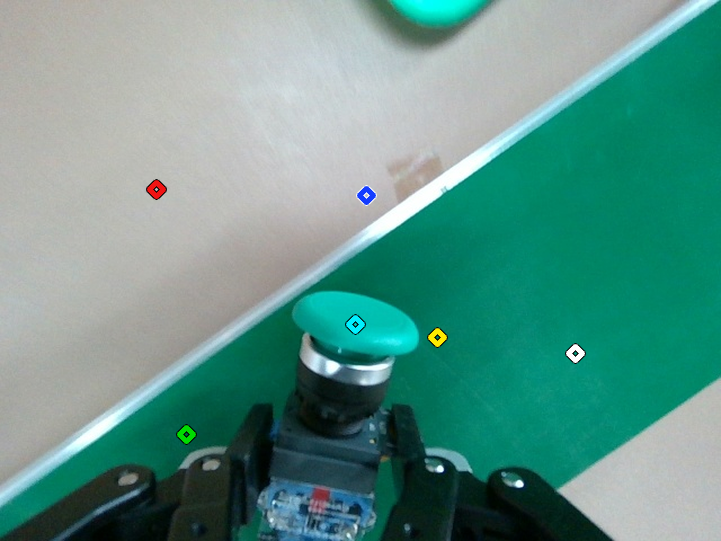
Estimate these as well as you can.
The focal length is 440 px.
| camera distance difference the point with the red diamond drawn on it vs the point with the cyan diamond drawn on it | 10.0 cm |
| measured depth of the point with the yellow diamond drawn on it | 18.3 cm |
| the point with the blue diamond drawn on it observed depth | 23.9 cm |
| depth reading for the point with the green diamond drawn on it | 17.8 cm |
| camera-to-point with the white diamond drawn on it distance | 19.1 cm |
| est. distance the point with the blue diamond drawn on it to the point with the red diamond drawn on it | 11.1 cm |
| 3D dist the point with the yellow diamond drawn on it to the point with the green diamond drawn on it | 11.1 cm |
